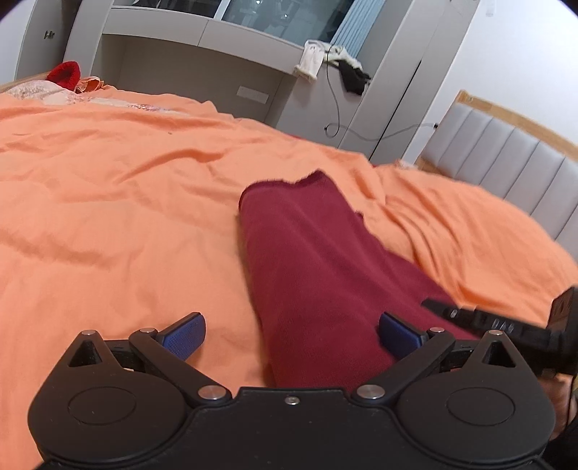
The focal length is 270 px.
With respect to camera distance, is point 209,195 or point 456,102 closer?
point 209,195

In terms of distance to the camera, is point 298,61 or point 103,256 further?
point 298,61

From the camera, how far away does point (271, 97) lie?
1989 mm

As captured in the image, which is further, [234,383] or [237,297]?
[237,297]

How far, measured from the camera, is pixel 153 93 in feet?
5.623

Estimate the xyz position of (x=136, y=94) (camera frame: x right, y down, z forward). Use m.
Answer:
(-0.676, -0.659, 0.852)

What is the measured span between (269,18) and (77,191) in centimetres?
254.9

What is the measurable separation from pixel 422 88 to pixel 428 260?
1906mm

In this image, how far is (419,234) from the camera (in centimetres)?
43.9

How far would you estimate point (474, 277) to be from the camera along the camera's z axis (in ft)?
1.450

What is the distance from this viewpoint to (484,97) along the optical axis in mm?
1296

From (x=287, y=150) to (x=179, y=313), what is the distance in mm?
453

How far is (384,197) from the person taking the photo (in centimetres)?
53.9

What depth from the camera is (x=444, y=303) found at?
24.9 centimetres

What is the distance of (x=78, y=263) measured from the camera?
0.492 ft

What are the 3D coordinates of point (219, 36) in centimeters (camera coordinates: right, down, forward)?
(-47.2, -129.8, 121.3)

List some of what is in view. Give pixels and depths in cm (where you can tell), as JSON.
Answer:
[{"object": "orange bed", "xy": [108, 202], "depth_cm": 21.4}, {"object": "maroon garment", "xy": [310, 260]}, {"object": "desk", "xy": [204, 43], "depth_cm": 121.8}]

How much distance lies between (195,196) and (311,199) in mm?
132
